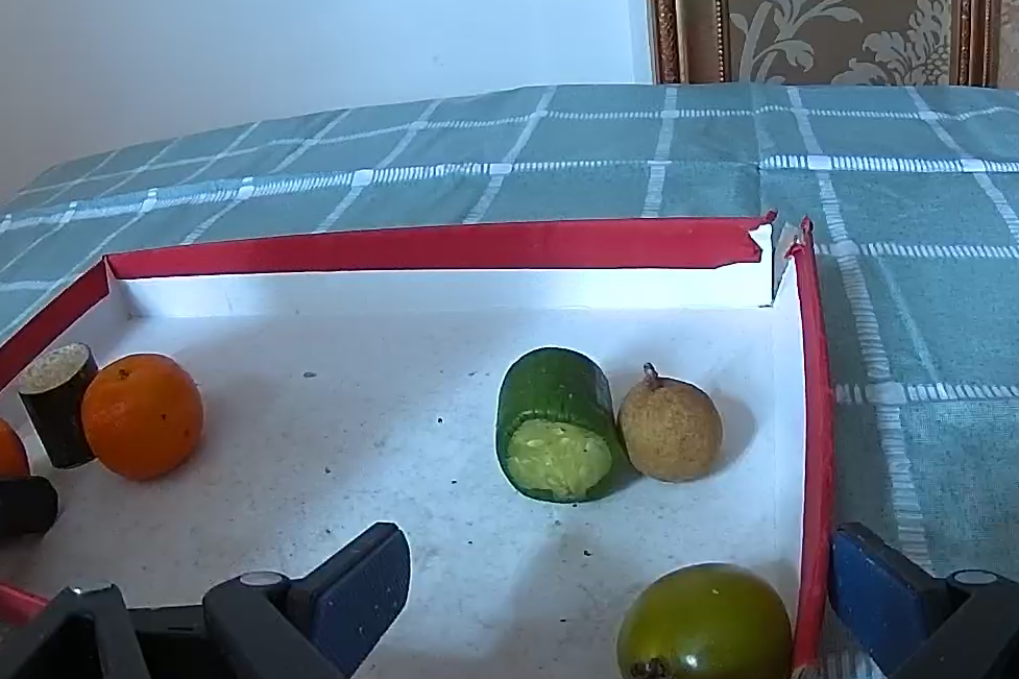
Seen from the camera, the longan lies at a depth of 20.5cm.
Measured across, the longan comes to 3.0cm.
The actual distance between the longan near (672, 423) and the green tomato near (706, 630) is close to 7.3cm.
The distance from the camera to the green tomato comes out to 13.9cm.
